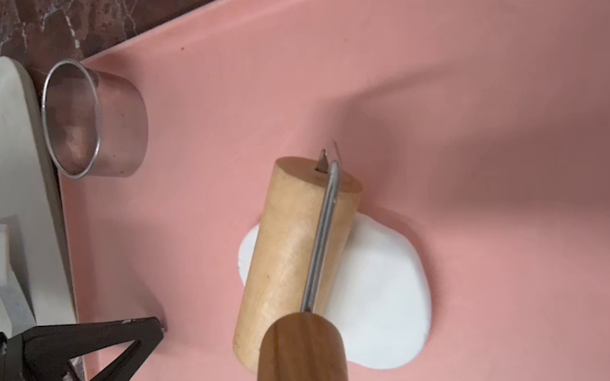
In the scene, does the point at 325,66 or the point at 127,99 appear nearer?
the point at 325,66

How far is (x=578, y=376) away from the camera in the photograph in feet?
0.46

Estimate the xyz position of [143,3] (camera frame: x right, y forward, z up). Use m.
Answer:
(-0.107, 0.277, 0.113)

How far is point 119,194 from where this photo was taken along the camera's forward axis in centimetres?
29.7

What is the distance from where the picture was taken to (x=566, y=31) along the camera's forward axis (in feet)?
0.48

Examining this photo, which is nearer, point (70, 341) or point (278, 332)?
point (278, 332)

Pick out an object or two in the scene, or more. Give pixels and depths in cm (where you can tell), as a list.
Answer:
- pink tray [540,85]: 15.1 cm
- dough [383,300]: 17.7 cm
- tan wooden roller [295,259]: 15.8 cm
- clear glass cup [92,122]

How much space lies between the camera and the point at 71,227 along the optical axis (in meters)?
0.32

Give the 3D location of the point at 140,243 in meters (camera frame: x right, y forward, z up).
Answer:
(-0.123, 0.287, -0.039)

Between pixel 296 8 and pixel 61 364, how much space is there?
23.2 cm

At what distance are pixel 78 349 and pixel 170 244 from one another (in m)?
0.08

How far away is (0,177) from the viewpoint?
411 mm

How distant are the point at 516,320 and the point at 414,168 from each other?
7.3 centimetres

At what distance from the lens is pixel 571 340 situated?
14.3 cm

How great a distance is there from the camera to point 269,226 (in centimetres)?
16.4

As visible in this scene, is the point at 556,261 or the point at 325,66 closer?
the point at 556,261

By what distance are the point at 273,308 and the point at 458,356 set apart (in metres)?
0.09

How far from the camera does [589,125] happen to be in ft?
0.47
